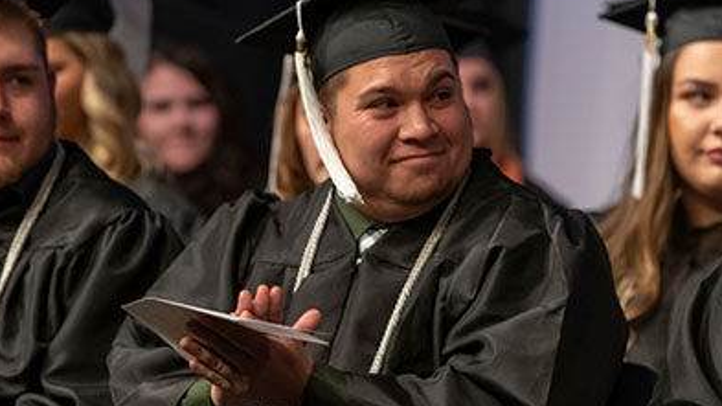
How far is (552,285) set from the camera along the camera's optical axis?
592 cm

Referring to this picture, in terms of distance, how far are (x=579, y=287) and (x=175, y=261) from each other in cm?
96

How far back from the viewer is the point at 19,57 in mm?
7028

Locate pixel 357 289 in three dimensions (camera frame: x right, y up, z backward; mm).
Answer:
(-7, -158, -6141)

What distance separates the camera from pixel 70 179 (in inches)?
281

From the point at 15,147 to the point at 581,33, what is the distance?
4394mm

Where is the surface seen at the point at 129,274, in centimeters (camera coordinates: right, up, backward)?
(-47, -14, -677)

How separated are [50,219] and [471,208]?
3.73 feet

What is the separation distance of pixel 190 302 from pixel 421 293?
1.68 ft

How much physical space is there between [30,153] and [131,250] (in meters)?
0.36

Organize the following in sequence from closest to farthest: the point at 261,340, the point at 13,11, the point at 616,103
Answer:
the point at 261,340 < the point at 13,11 < the point at 616,103

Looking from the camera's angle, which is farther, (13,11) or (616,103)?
(616,103)

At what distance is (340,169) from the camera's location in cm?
609

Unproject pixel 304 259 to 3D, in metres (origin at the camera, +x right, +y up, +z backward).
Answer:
(-0.11, -0.11, -6.28)

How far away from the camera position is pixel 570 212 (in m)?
6.20

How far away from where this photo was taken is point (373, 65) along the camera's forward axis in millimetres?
6168

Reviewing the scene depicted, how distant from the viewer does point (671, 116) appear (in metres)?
8.15

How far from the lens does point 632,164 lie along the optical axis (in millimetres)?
8287

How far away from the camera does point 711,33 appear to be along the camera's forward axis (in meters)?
8.08

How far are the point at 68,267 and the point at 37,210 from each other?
0.81 feet

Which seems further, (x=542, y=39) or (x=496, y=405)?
(x=542, y=39)

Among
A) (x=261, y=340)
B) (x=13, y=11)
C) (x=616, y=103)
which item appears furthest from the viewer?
(x=616, y=103)

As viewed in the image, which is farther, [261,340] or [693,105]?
[693,105]
